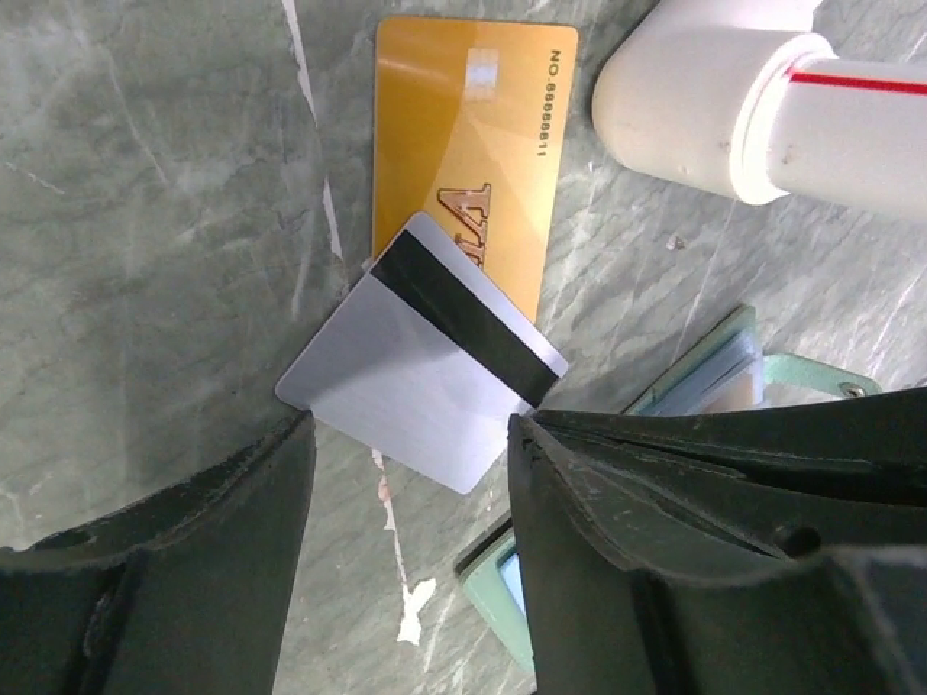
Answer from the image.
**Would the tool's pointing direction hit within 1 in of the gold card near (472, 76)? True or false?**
False.

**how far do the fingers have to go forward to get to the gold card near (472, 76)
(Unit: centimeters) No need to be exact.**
Estimated 5 cm.

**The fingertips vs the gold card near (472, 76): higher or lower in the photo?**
In the photo, the fingertips appear lower than the gold card near (472, 76).

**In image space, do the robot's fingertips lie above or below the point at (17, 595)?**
In the shot, the robot's fingertips are above the point at (17, 595).

